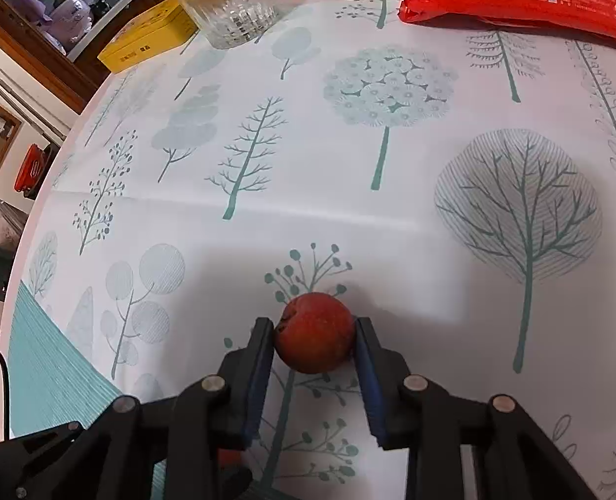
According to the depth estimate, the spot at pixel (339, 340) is 109 millimeters from the camera.
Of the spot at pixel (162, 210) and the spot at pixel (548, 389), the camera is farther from the spot at pixel (162, 210).
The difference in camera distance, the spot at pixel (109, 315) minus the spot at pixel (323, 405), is 58 millimeters.
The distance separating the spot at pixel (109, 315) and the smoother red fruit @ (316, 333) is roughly 166 millimeters.
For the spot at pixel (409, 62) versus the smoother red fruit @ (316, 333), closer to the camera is the smoother red fruit @ (316, 333).
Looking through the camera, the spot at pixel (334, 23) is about 209 millimeters away.
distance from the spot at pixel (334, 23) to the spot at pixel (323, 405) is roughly 282 millimeters
